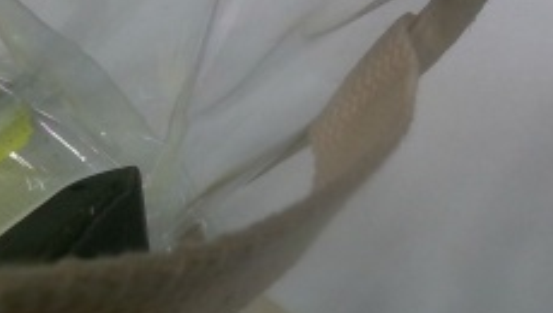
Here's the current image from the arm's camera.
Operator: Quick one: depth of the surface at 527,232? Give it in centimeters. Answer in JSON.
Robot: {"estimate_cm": 20.3}
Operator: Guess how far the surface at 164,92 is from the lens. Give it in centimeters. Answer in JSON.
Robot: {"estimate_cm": 27.9}
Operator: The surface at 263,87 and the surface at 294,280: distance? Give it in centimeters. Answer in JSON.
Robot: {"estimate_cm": 12.5}
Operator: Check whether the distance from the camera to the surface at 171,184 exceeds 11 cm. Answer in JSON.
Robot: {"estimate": true}
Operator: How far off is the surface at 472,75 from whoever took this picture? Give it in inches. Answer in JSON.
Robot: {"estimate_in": 11.4}
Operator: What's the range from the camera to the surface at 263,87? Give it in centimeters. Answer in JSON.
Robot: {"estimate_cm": 28.3}
